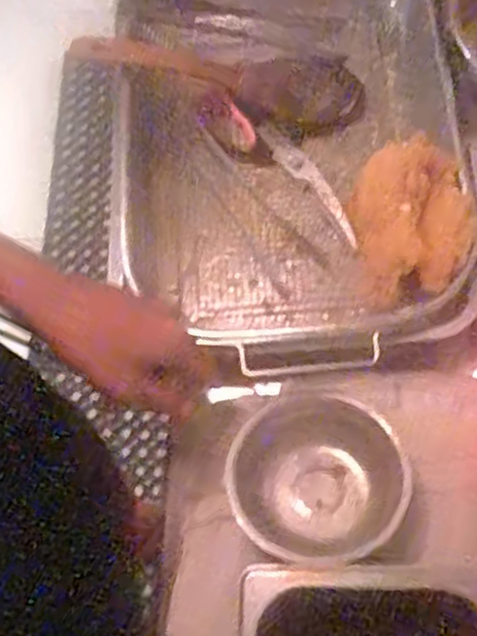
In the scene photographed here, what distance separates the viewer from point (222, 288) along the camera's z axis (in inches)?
25.49

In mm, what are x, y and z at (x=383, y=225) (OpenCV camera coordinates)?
(121, -77, 615)

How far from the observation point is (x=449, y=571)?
1.722 feet

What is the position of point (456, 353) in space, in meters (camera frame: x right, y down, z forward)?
(0.173, 0.029, 0.584)

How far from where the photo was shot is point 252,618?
0.546m

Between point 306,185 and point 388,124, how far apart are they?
103mm

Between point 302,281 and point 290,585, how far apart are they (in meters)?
0.248

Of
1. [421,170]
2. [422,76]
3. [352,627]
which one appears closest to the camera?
[352,627]

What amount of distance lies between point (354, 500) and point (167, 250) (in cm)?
27.3

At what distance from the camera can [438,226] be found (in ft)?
1.885

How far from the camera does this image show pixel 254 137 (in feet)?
2.245

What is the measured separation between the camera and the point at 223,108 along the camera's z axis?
705 mm

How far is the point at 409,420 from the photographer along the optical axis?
1.998ft

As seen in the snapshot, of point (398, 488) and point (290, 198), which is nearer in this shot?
point (398, 488)

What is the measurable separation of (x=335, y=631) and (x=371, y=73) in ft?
1.600

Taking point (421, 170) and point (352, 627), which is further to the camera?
point (421, 170)

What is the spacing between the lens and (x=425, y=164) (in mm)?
589

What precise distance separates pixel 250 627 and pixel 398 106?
0.462m

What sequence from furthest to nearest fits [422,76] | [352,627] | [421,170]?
[422,76] > [421,170] > [352,627]

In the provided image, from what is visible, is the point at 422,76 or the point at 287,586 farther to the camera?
the point at 422,76

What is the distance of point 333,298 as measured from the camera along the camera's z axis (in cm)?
62.1

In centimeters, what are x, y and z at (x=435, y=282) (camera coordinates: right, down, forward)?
(15.3, -2.8, 56.9)

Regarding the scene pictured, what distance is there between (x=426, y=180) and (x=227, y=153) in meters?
0.197
